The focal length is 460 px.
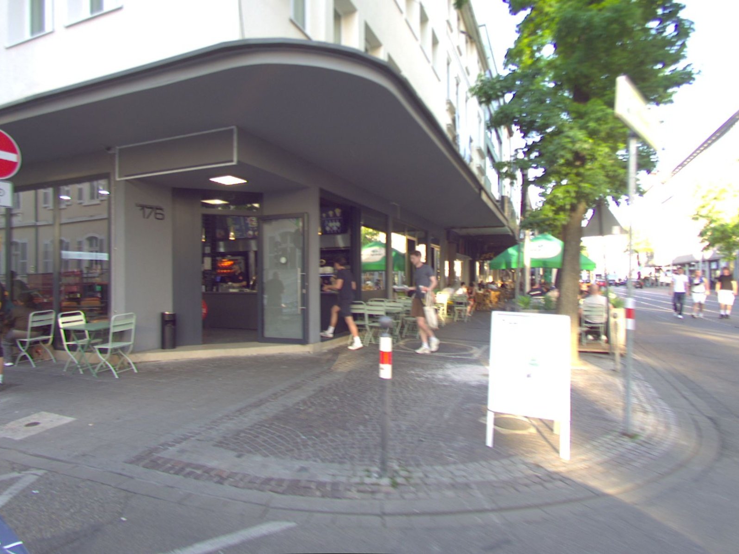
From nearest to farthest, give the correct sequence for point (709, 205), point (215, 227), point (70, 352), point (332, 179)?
1. point (70, 352)
2. point (332, 179)
3. point (215, 227)
4. point (709, 205)

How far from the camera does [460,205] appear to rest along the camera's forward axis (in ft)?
43.8

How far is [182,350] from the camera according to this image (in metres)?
7.81

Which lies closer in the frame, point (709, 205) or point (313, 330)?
point (313, 330)

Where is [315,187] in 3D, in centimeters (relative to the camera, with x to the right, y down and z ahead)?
(-100, -162, 849)

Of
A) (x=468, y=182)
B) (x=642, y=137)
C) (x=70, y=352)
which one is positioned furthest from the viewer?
(x=468, y=182)

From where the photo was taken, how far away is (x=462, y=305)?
1732 cm

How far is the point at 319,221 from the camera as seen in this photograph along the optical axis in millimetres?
8596

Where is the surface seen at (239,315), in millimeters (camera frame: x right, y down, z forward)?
(-3179, 923, 11108)

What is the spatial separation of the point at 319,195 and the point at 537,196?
4912 cm

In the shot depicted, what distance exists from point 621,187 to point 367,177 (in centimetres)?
492

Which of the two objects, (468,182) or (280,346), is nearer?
(280,346)

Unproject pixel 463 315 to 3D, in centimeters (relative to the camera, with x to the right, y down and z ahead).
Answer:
(341, 138, 1720)

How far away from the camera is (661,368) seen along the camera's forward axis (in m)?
8.32

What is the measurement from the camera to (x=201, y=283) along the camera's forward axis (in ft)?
27.2

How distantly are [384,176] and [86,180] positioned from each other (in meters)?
5.50

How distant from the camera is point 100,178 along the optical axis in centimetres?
724

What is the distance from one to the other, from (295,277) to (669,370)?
663cm

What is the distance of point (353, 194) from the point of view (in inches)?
398

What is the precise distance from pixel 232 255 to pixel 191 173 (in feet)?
24.6

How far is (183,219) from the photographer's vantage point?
317 inches

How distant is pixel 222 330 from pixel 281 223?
3912 millimetres

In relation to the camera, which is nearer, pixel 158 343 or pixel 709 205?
pixel 158 343
